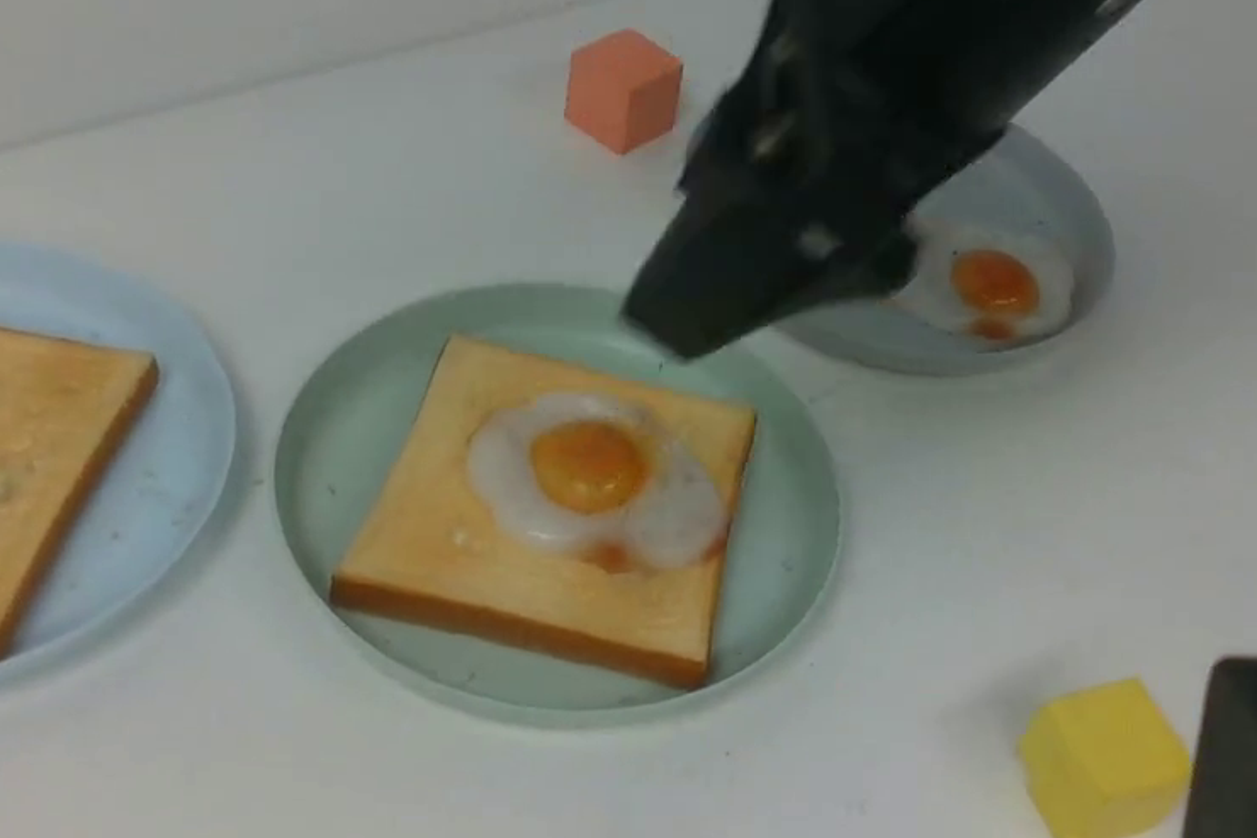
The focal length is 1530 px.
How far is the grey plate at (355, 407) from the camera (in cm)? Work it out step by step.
Real size ≈ 18.5 cm
Edges: (296, 399), (807, 618)
Size in pixels = √((807 - 296)² + (618 - 399)²) = 556 px
Distance from the camera = focal length × real size / size in pixels = 1530 × 18.5 / 556 = 50.9 cm
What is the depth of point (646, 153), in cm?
67.1
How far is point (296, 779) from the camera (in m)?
0.435
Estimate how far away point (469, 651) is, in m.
0.470
